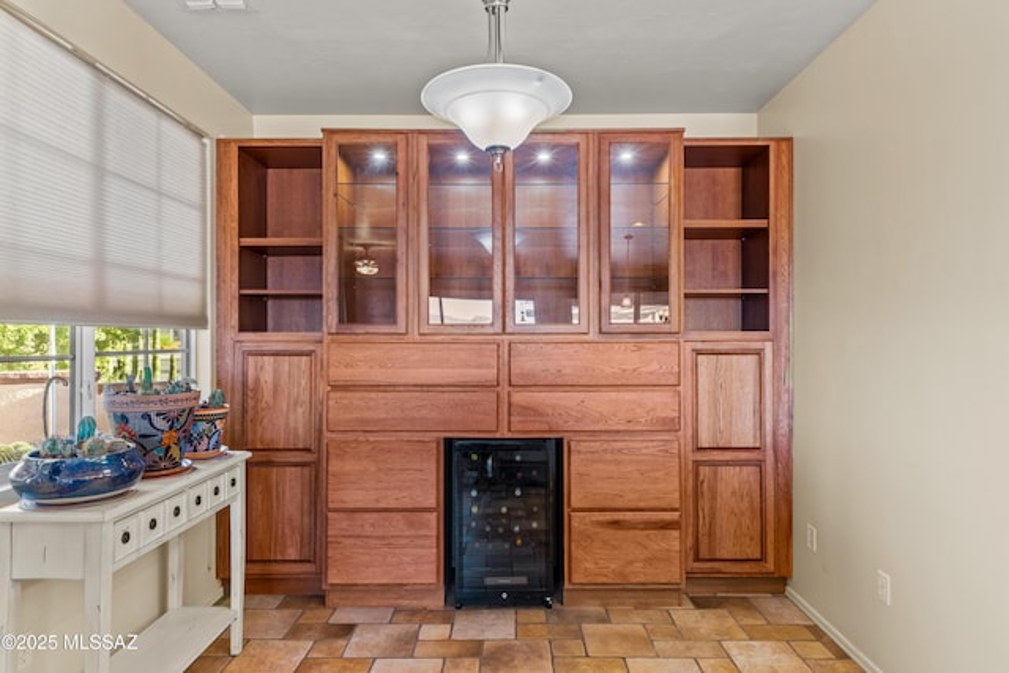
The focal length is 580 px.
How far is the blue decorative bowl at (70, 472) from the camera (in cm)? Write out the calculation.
Endpoints: (9, 481), (144, 467)
Physical size ≈ 39.5 cm
Size in pixels = √((144 - 9)² + (481 - 467)²) = 136 px
Distance from the camera = focal length · physical size / size in pixels = 580 · 39.5 / 136 = 168.5 cm
